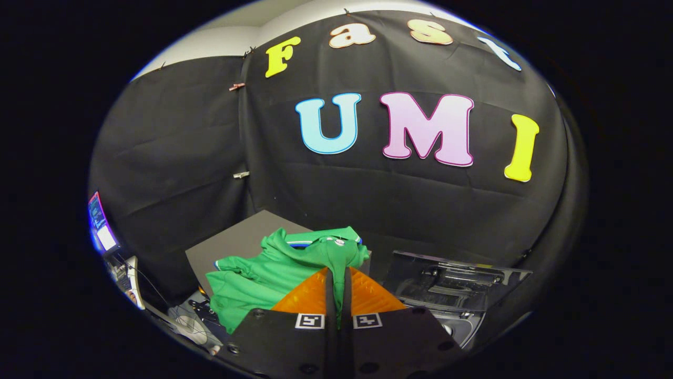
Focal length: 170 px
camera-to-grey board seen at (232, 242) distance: 37 cm
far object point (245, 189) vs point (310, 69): point (245, 189)
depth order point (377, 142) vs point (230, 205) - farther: point (230, 205)
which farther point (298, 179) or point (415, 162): point (298, 179)
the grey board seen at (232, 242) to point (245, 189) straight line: 86 cm
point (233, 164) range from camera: 98 cm
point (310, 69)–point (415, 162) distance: 71 cm
